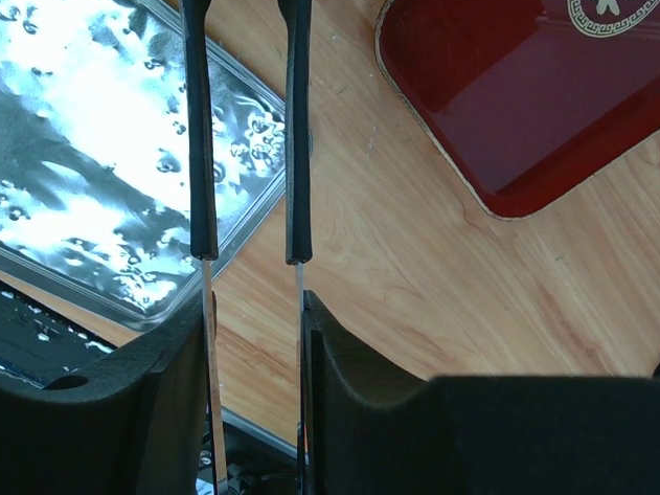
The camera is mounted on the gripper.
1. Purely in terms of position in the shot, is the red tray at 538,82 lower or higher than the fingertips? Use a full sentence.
In the shot, the red tray at 538,82 appears higher than the fingertips.
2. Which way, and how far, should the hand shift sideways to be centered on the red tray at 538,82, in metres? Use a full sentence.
Measured left/right from the fingertips, the red tray at 538,82 sits 0.157 m to the right.
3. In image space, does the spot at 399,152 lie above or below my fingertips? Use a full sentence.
In the image, the spot at 399,152 is above the fingertips.
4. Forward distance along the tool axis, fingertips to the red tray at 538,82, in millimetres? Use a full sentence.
Ignoring sideways offset, the red tray at 538,82 is ahead of the fingertips along the tool axis by 155 mm.
